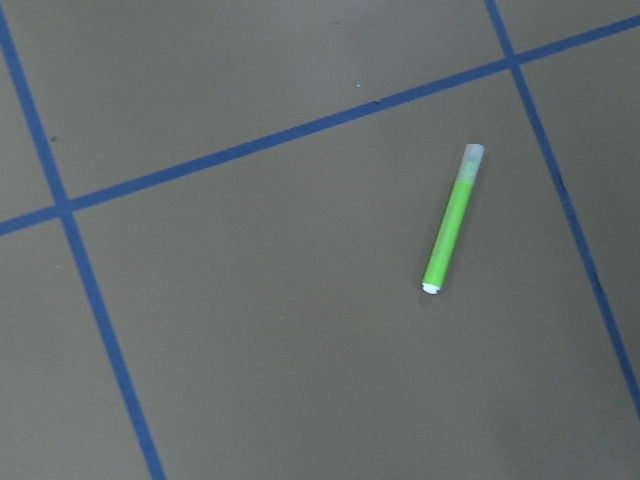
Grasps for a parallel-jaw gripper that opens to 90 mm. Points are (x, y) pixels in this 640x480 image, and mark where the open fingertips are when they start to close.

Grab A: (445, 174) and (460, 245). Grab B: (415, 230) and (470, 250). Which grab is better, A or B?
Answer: B

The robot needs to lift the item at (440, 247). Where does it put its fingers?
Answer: [[431, 210], [469, 225]]

